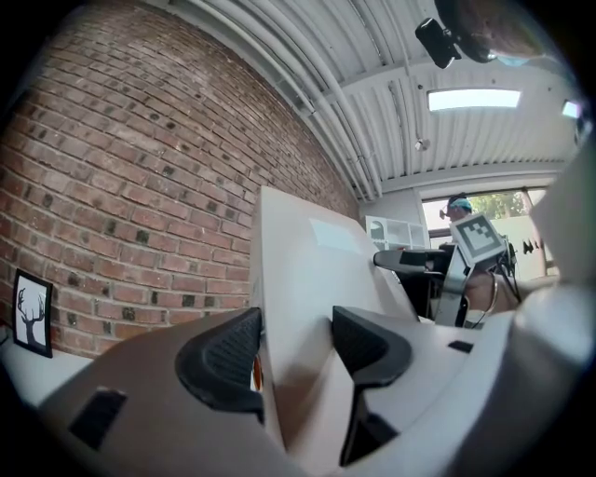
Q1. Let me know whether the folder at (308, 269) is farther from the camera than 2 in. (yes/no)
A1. yes

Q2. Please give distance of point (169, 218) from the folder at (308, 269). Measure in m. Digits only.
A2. 0.515

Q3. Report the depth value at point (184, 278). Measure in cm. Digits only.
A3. 39.7

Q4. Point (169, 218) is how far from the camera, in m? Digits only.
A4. 0.374

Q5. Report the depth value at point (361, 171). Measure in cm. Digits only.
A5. 176.9

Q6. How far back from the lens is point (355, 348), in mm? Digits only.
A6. 66

